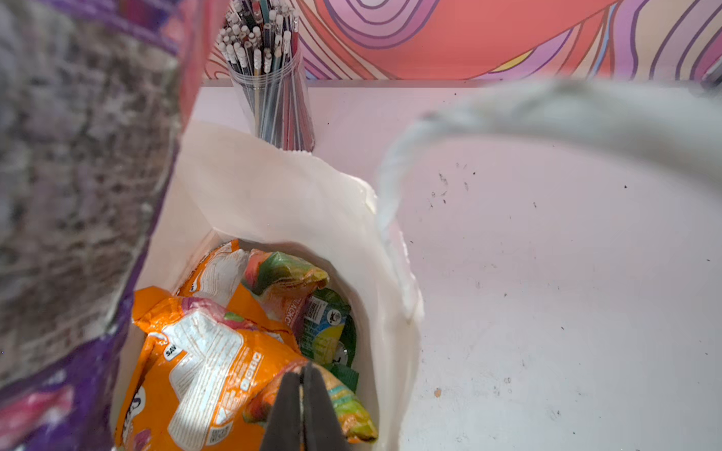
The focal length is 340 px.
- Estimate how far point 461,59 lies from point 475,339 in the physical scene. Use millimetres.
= 370
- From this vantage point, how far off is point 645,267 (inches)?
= 16.1
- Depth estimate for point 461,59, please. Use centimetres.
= 52.7
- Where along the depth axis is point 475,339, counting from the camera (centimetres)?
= 37.1
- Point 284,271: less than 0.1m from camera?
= no
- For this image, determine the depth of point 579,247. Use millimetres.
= 416
